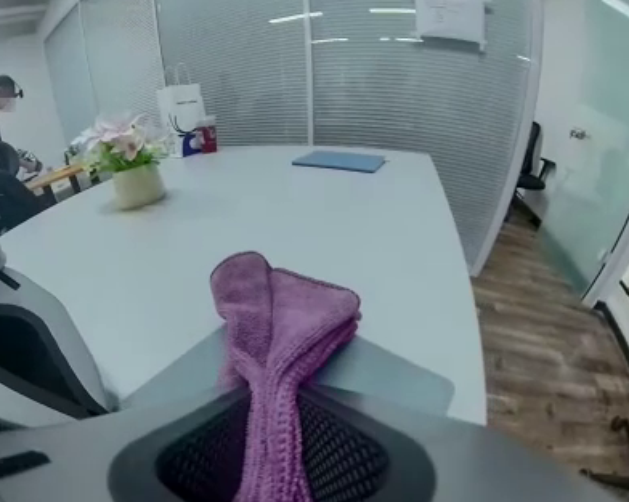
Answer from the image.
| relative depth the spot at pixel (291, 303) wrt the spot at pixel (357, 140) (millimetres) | -1240 |
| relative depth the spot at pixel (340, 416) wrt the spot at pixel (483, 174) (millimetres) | -1159 |
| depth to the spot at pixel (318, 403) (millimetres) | 86 |
